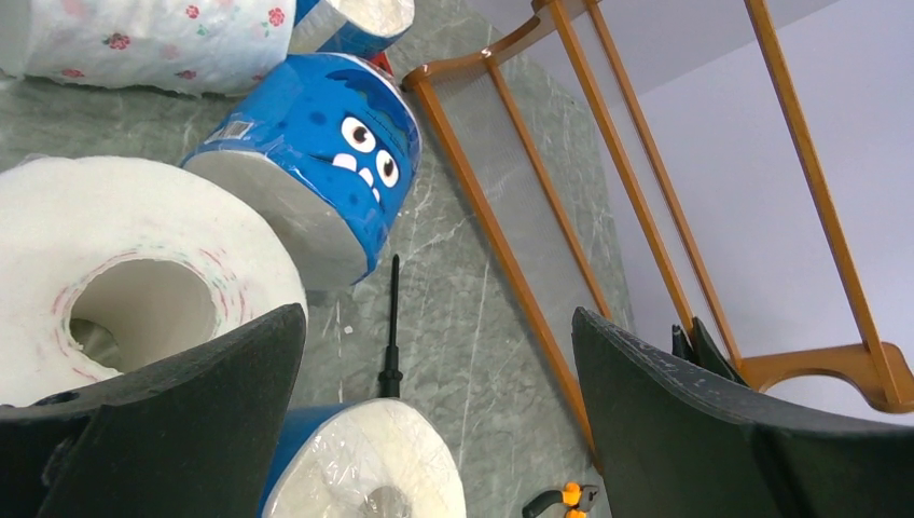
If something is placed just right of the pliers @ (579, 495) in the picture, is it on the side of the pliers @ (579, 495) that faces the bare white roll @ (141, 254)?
No.
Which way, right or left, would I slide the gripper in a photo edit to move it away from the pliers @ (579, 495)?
Left.
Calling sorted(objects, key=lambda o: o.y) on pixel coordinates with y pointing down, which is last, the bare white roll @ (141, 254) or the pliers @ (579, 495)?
The pliers.
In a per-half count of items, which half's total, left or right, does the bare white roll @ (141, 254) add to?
Left.
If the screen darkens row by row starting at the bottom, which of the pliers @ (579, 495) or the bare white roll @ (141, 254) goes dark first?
The pliers.
